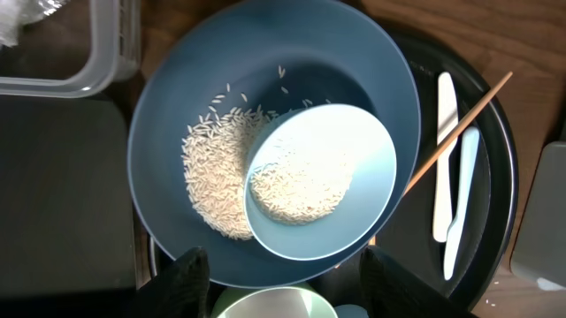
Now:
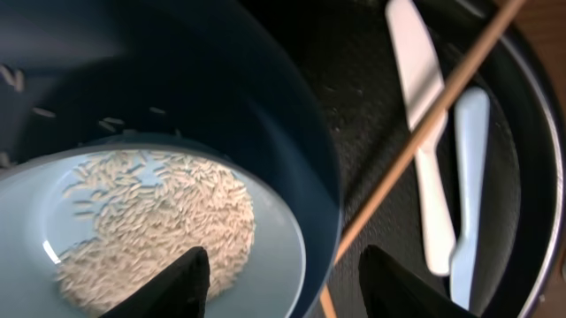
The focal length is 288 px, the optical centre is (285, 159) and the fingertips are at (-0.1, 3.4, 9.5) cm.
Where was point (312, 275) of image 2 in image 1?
[394, 196]
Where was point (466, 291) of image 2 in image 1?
[454, 258]
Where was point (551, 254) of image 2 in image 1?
[506, 236]
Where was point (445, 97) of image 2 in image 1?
[457, 129]
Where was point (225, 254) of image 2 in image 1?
[331, 192]
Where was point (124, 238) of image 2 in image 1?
[289, 167]
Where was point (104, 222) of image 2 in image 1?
[284, 154]
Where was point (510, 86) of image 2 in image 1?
[491, 130]
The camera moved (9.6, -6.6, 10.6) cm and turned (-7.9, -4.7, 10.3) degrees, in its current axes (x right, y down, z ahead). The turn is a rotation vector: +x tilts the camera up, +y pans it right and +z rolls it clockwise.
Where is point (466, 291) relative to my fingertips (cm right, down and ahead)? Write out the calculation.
Match in image 1: (454, 258)
Lens distortion: small
With the camera's turn undone = (454, 258) rotated by (7.9, 4.7, -10.3) degrees = (494, 186)
Disparity in y = 186 - 291 = -105 px
Pixels from centre = 186 - 159 = 27 px
Depth = (focal length * move down - pixels from centre * move ahead) / disparity = (288 * (-6.6) - 27 * 10.6) / (-105) = (-1900.8 - 286.2) / (-105) = -2187 / (-105) = 20.8 cm
Right of the camera ~ 13.2 cm
Down from the camera ~ 9.7 cm
Offset = (right, down, depth) - fingertips = (13.2, 9.7, 20.8) - (-0.1, 3.4, 9.5) = (13.3, 6.3, 11.3) cm
Would the fingertips close on that exact spot? no
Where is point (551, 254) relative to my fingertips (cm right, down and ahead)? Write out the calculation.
Match in image 1: (506, 236)
Lens distortion: small
With the camera's turn undone = (506, 236) rotated by (7.9, 4.7, -10.3) degrees = (549, 154)
Disparity in y = 154 - 254 = -100 px
Pixels from centre = 154 - 159 = -5 px
Depth = (focal length * move down - pixels from centre * move ahead) / disparity = (288 * (-6.6) - (-5) * 10.6) / (-100) = (-1900.8 - (-53)) / (-100) = -1847.8 / (-100) = 18.5 cm
Right of the camera ~ 17.3 cm
Down from the camera ~ 6.2 cm
Offset = (right, down, depth) - fingertips = (17.3, 6.2, 18.5) - (-0.1, 3.4, 9.5) = (17.4, 2.8, 9.0) cm
Would the fingertips close on that exact spot? no
